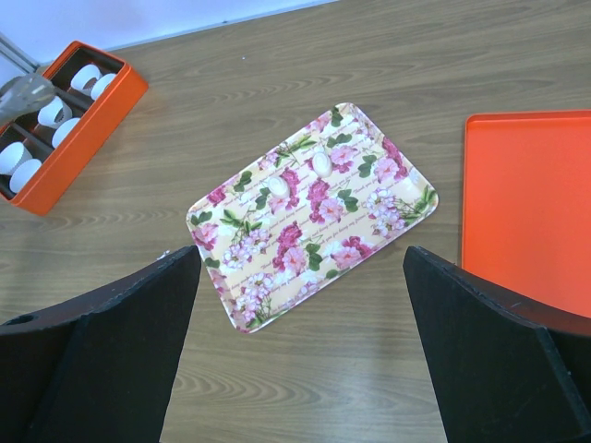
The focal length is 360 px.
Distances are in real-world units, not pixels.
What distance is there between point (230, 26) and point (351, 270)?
0.540m

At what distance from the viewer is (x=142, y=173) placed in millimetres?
610

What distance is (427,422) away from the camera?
1.186ft

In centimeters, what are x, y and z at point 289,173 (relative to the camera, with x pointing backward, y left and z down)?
(-51.4, 1.4, -7.2)

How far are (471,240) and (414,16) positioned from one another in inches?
14.83

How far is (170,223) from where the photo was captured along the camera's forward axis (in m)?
0.552

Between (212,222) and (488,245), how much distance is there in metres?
0.361

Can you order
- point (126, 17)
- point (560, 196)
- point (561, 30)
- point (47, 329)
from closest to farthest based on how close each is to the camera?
point (47, 329) < point (560, 196) < point (561, 30) < point (126, 17)

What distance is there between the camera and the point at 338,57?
57.5 centimetres

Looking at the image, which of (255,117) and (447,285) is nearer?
(447,285)

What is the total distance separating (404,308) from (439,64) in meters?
0.351

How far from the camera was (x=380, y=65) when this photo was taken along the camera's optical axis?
54.3cm

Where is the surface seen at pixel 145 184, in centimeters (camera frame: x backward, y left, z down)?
(-59.9, 25.7, -6.8)

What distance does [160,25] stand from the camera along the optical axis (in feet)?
2.429

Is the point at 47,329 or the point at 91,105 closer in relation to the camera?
the point at 47,329

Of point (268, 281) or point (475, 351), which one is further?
point (268, 281)

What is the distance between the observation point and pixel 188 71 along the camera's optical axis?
674 millimetres

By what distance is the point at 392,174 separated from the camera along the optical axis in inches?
18.38

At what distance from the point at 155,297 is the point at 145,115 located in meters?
0.643

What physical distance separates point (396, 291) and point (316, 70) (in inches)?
14.68

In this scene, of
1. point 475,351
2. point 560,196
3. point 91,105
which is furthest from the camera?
point 91,105

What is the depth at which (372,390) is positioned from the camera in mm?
387

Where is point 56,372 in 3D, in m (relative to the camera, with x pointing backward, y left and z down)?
(-0.069, 0.047, 0.029)
